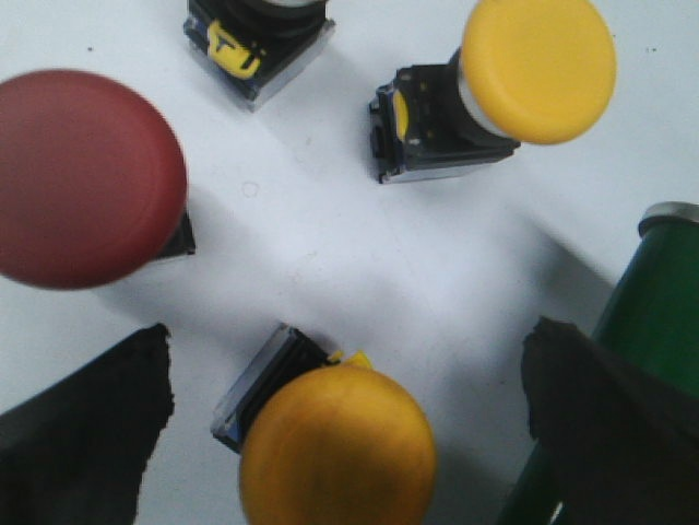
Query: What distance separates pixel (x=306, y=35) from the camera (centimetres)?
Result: 15.1 centimetres
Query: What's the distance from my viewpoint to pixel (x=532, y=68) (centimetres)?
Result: 11.9 centimetres
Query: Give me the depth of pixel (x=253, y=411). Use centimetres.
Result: 14.2 centimetres
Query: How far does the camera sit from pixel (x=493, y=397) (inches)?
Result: 7.6 inches
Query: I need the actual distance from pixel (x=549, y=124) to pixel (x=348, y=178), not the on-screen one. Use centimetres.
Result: 7.9 centimetres
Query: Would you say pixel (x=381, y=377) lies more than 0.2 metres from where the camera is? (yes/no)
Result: no
